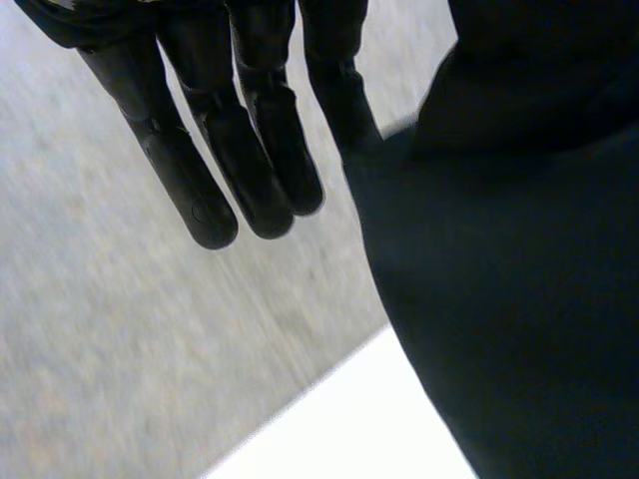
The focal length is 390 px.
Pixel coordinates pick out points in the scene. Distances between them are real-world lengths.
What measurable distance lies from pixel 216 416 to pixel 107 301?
8.50 inches

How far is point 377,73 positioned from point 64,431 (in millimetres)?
743

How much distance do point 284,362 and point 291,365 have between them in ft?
0.041

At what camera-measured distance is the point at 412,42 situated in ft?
2.578

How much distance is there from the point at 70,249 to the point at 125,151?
152 millimetres

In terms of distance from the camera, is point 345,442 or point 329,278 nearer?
point 345,442

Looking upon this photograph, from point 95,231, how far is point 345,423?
403 mm

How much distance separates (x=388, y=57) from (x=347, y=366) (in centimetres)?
57.9

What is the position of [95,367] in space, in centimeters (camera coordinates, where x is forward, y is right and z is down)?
(49.5, -28.7, 15.9)

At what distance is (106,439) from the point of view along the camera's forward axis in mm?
489

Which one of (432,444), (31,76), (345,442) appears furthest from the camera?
(31,76)

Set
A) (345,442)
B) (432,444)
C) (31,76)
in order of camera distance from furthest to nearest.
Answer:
(31,76) → (345,442) → (432,444)

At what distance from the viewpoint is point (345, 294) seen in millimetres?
652

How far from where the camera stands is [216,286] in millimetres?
569

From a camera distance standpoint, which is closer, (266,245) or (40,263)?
(40,263)

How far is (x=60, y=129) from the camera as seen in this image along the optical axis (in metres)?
0.512

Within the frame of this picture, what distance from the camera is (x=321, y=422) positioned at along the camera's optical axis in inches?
19.29

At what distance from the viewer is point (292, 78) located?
664 millimetres

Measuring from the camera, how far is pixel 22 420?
45.8 cm

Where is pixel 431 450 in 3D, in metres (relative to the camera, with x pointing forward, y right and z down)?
(0.342, 0.098, 0.183)

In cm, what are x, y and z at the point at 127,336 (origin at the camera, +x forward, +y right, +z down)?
(51.4, -25.5, 12.4)

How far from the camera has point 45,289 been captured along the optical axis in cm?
48.3
